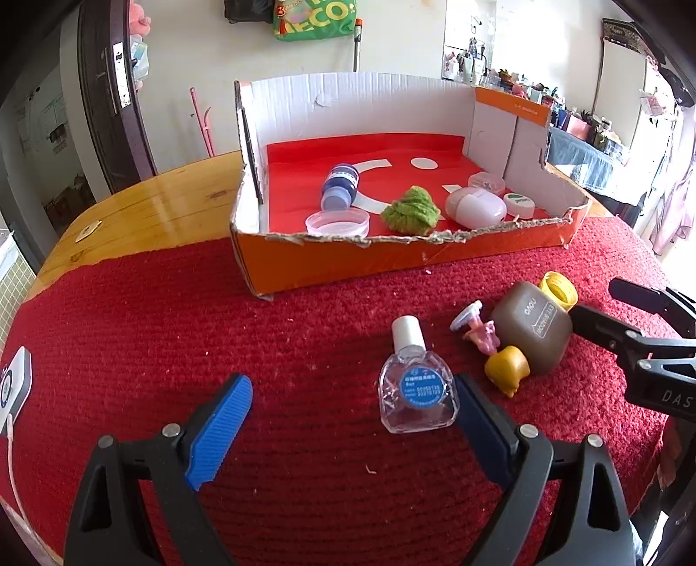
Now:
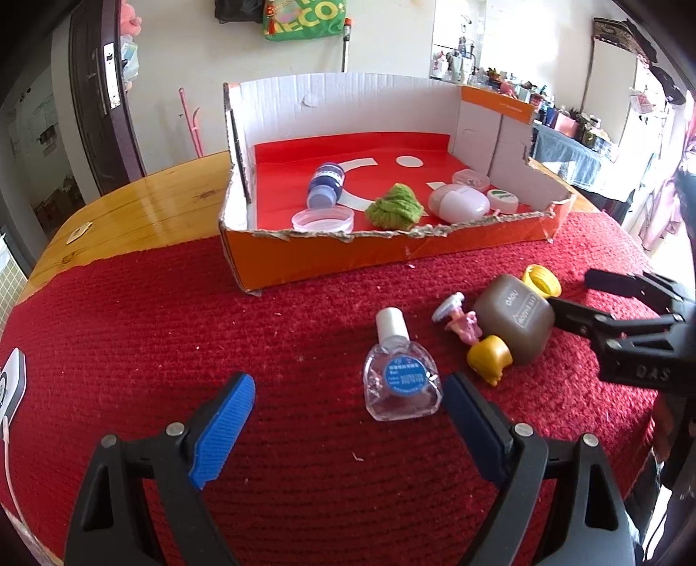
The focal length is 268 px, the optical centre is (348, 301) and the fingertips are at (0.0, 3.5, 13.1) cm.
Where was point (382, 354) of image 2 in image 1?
[398, 364]
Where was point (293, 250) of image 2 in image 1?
[307, 254]
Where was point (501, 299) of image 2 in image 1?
[519, 307]
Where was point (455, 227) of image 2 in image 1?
[474, 232]
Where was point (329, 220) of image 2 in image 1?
[344, 222]
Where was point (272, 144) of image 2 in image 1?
[284, 144]
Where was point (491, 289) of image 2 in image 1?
[509, 297]
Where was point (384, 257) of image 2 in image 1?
[401, 263]
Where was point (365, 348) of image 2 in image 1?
[380, 357]
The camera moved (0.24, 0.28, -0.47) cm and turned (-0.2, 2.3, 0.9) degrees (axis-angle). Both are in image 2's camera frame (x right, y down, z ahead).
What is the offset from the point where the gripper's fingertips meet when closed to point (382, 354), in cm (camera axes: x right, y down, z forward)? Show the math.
Match in image 1: (398, 364)
Lens distortion: small
Corrected for the turn = (398, 364) rotated by (0.2, -2.3, -0.9) degrees = (388, 362)
Parallax in y = 362 − 354 = 8 px, too small to triangulate
Estimated depth ≈ 11.7 cm
Right of the camera = (x − centre x) × depth / focal length = (382 − 348) × 11.7 / 268 = 1.5 cm
Down from the camera = (y − centre y) × depth / focal length = (354 − 301) × 11.7 / 268 = 2.3 cm
From the fingertips = (right, down, depth) − fingertips = (1.5, 2.3, 11.7) − (0.0, 3.5, 13.1) = (1.5, -1.2, -1.4) cm
Between the fingers? maybe
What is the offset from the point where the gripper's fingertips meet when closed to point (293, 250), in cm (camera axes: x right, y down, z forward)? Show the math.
Match in image 1: (307, 254)
Lens distortion: small
Corrected for the turn = (307, 254) rotated by (0.2, -2.3, -0.9) degrees = (295, 253)
Parallax in y = 253 − 250 = 3 px, too small to triangulate
Estimated depth ≈ 12.9 cm
Right of the camera = (x − centre x) × depth / focal length = (293 − 348) × 12.9 / 268 = -2.6 cm
Down from the camera = (y − centre y) × depth / focal length = (250 − 301) × 12.9 / 268 = -2.5 cm
From the fingertips = (right, down, depth) − fingertips = (-2.6, -2.5, 12.9) − (0.0, 3.5, 13.1) = (-2.6, -6.0, -0.2) cm
Between the fingers? no
